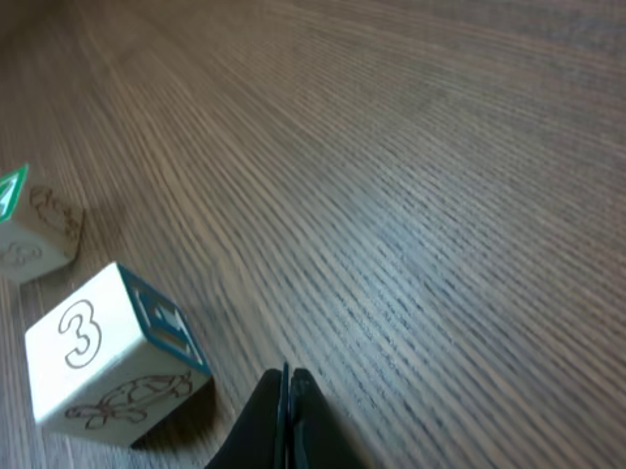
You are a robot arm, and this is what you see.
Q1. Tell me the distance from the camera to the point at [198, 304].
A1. 130 millimetres.

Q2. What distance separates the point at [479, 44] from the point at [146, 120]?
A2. 153 millimetres.

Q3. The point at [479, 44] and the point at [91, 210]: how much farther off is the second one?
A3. 33 millimetres.

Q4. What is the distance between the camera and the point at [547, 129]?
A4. 119 millimetres.

